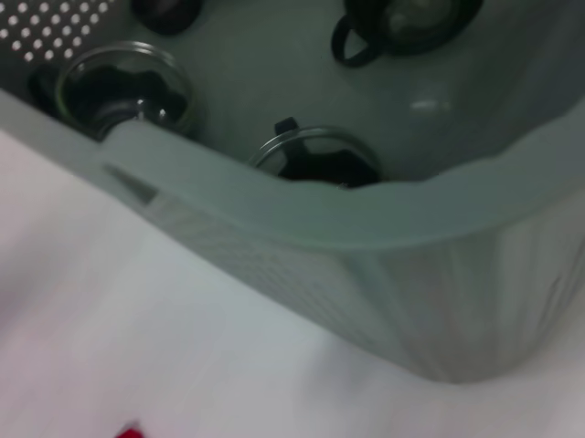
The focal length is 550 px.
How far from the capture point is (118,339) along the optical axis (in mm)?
312

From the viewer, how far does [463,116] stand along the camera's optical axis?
294 millimetres

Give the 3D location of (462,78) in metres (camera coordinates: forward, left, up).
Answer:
(0.303, -0.090, 0.078)

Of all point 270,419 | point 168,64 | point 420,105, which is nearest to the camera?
point 270,419

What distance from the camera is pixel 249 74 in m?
0.363

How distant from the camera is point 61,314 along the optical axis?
0.334 meters

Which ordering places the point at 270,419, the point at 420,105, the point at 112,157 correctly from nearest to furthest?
1. the point at 112,157
2. the point at 270,419
3. the point at 420,105

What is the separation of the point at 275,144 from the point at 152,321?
0.396 feet

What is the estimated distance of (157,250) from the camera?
0.328 meters

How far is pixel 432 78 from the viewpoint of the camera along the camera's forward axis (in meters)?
0.310

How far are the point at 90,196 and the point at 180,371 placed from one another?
0.466ft

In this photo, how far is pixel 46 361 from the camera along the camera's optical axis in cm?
32.3

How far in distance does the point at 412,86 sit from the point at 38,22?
24.3 cm

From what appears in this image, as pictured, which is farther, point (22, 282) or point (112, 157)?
point (22, 282)

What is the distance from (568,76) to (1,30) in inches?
12.93

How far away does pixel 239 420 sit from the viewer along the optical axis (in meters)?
0.269

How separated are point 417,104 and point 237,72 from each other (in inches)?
5.00

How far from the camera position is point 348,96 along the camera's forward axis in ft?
1.071

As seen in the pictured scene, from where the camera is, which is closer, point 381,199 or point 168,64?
point 381,199

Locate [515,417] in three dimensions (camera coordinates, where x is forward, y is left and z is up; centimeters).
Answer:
(22.8, -8.9, -8.0)

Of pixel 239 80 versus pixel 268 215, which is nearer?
pixel 268 215

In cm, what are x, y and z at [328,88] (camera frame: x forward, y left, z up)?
(33.4, -1.8, 8.0)

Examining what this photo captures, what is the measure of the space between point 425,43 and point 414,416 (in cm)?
19.8
